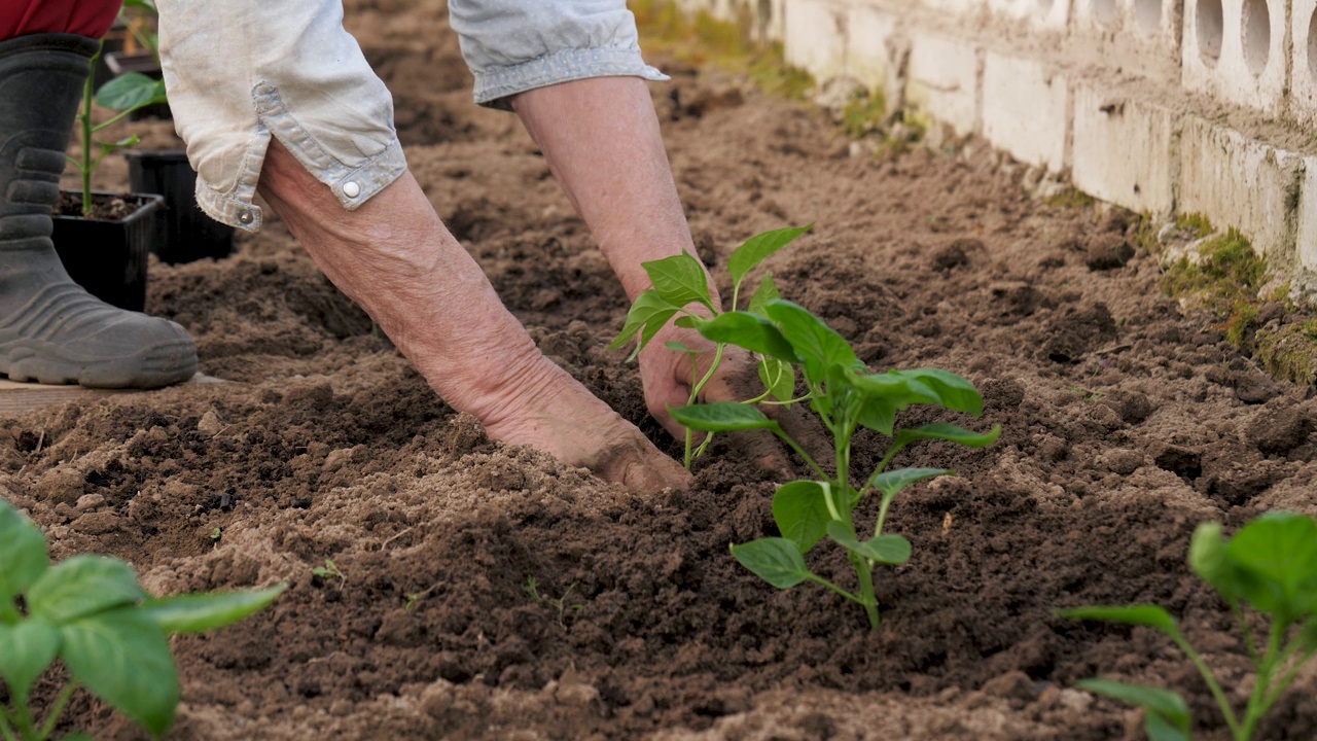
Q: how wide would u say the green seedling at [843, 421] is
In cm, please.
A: 19.7 centimeters
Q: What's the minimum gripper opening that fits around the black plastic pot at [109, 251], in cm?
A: About 11.0 centimeters, judging by the image.
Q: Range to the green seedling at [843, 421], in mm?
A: It's about 1263 millimeters away.
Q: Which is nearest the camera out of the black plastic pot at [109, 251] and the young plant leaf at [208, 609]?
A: The young plant leaf is closer.
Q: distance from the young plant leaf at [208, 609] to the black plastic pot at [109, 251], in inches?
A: About 35.4 inches apart.
